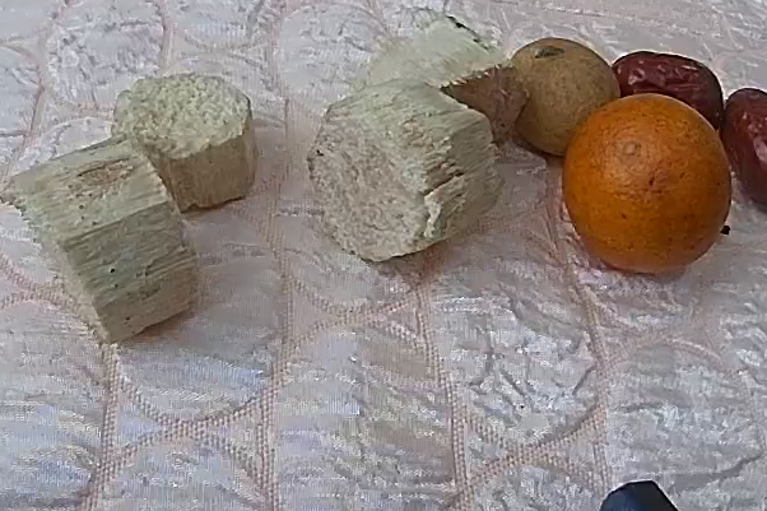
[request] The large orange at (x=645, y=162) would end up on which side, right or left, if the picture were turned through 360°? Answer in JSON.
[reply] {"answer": "right"}
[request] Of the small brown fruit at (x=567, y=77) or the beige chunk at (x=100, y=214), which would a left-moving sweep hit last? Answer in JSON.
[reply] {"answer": "the beige chunk"}
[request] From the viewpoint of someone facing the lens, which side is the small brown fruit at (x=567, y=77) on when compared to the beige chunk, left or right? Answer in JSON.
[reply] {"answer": "left"}
